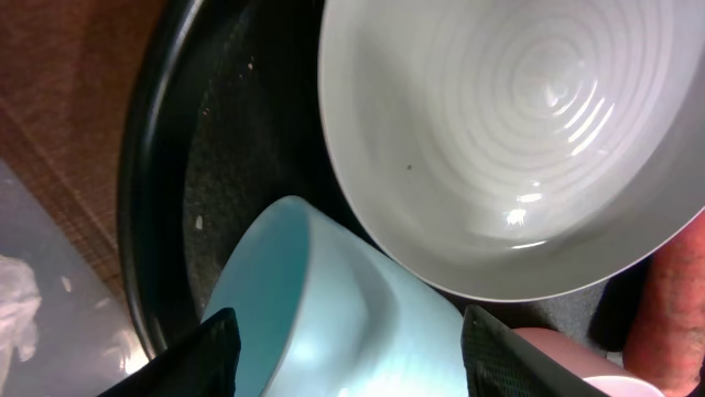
- right shift needed to reach the carrot? Write 1 for yes and 0 for no.
- 1
- What's the approach distance from the fingertips to the carrot?
- About 6.1 cm.
